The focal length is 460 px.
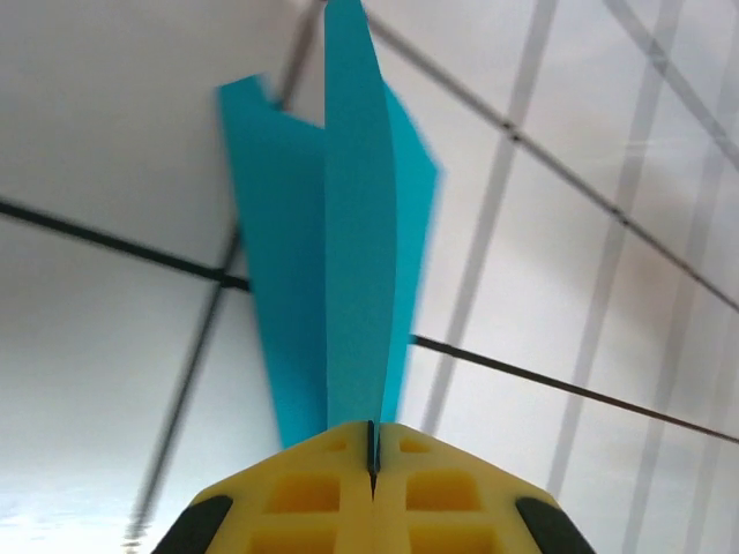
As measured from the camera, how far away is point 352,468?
0.236 ft

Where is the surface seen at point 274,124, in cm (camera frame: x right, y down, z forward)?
(-2.9, -4.8, 14.1)

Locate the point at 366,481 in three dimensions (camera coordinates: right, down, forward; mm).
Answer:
(0, 30, 68)

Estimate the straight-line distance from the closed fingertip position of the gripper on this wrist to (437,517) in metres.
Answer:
0.035

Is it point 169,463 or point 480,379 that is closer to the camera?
point 169,463

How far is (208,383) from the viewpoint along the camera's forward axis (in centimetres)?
13.7

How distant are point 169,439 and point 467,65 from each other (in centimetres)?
17.4

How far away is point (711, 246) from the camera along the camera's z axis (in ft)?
1.062

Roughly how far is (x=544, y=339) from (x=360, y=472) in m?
0.178

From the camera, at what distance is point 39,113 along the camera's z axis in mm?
110

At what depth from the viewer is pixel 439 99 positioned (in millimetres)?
178

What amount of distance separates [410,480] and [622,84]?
0.261 metres

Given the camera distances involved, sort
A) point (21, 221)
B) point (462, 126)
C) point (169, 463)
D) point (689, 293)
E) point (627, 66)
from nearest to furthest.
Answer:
point (21, 221) → point (169, 463) → point (462, 126) → point (627, 66) → point (689, 293)

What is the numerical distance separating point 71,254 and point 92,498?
66mm

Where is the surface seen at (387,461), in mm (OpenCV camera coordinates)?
(3, 29, 74)

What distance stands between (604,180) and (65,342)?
25.2cm

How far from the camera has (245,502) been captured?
63 mm

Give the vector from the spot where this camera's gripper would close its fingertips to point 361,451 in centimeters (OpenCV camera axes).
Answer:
(-0.2, -0.5, -1.6)

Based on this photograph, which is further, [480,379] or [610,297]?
[610,297]

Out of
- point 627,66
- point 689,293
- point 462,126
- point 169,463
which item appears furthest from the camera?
point 689,293

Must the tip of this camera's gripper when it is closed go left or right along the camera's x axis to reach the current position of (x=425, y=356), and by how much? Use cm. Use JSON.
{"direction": "right", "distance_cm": 2.2}

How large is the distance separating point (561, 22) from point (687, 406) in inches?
10.74

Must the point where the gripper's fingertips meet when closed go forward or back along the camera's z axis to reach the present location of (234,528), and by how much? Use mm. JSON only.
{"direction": "back", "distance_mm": 36}

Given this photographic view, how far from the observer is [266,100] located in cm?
14.0

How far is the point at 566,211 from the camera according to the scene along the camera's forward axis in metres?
0.228

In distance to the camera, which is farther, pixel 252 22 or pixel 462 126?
pixel 462 126

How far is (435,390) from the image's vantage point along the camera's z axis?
0.188m
